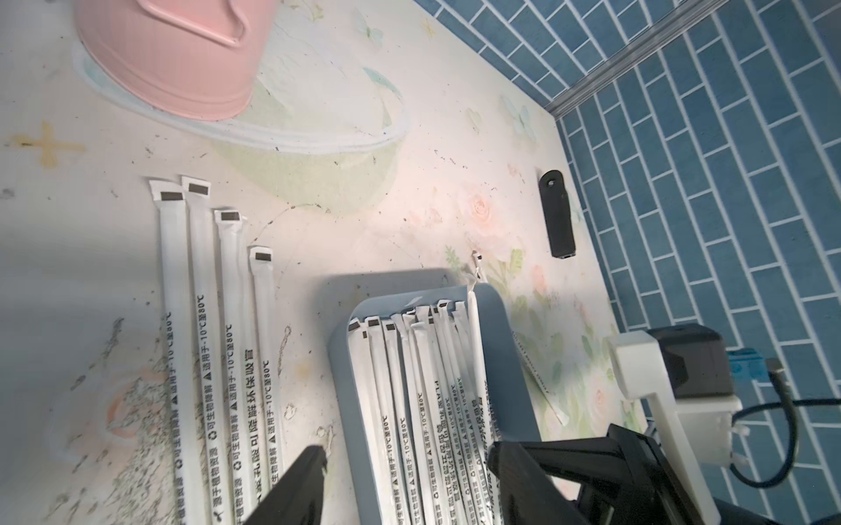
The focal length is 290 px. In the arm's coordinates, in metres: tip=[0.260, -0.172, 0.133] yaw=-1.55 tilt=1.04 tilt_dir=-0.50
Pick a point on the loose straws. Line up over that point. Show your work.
Loose straws: at (204, 340)
Spot straight below the gripper: (282, 428)
Error right in the image ~ -0.050 m
Error up in the image ~ 0.045 m
Image right, in the arm's axes = (cos(yaw), sin(yaw)) = (cos(-1.55), sin(-1.55)) = (0.021, -1.000)
Image up, in the arm's axes = (-sin(yaw), cos(yaw)) = (1.000, 0.021)
Move = error right * image right + error up * image up = -0.050 * (0.021, -1.000) + 0.045 * (1.000, 0.021) = (0.044, 0.051) m
Goal = tip + move = (0.260, -0.172) + (0.044, 0.051) = (0.304, -0.121) m
Length of the move = sqrt(0.044**2 + 0.051**2) = 0.067 m
Lined up already (within 0.02 m)? 0.067 >= 0.02, so no
